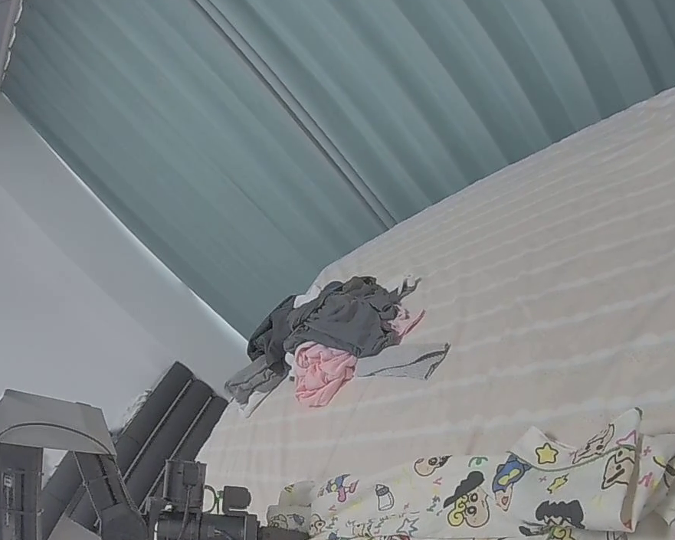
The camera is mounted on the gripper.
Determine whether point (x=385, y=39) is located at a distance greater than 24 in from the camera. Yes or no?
yes
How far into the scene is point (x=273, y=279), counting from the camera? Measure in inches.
~97.2 in
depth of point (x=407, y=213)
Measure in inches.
~72.7 in
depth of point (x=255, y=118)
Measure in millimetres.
~1904 mm
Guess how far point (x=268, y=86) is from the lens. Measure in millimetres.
~1794 mm
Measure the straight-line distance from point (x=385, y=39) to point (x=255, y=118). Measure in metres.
~0.701 m
